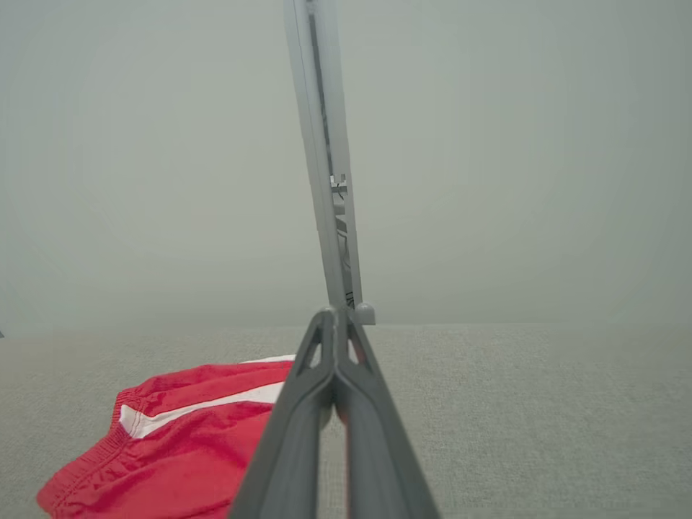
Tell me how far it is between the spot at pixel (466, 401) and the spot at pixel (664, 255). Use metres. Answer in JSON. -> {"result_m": 0.531}
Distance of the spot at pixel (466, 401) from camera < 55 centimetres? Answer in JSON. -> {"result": true}
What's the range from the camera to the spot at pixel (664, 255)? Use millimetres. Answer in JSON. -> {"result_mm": 582}
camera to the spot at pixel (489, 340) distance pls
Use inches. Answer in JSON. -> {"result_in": 13.6}
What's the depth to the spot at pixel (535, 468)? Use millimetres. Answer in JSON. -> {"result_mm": 216}
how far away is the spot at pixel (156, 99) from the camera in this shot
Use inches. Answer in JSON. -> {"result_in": 24.4}
